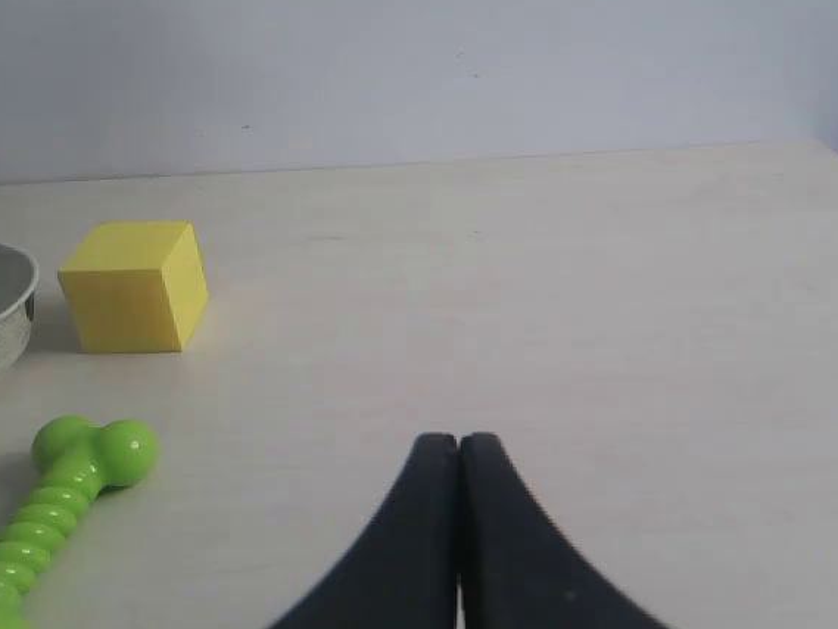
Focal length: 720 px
**Using depth, how far is the yellow cube at 134,287 from the bowl at 9,270? Reply in plain English.**
That's roughly 89 mm.

**I need the width of the yellow cube. Reply in plain English.**
About 80 mm across.

**What's the distance from my viewpoint to the yellow cube? Reply in plain English.**
That's 412 mm.

